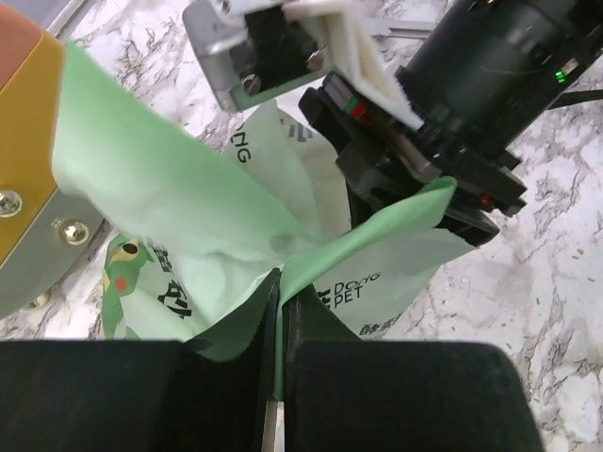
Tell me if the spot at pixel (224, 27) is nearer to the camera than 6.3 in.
Yes.

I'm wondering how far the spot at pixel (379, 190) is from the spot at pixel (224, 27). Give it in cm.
About 7.6 cm.

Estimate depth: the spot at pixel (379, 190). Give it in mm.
About 140 mm.

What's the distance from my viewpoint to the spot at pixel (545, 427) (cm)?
About 32.9 cm.

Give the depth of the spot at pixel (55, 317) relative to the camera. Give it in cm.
About 36.5 cm.

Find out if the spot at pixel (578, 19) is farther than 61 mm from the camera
Yes.

